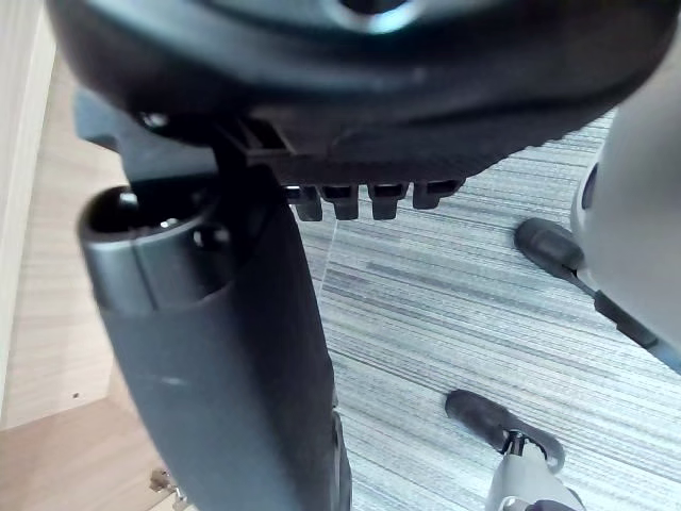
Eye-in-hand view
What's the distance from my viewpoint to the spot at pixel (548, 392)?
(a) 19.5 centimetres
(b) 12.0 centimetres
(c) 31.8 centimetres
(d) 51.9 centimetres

(d) 51.9 centimetres

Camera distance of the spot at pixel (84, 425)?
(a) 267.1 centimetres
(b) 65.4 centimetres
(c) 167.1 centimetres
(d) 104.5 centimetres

(b) 65.4 centimetres

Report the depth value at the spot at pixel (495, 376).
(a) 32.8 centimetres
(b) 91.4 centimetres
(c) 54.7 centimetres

(c) 54.7 centimetres

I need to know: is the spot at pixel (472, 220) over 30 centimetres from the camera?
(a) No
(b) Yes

(b) Yes

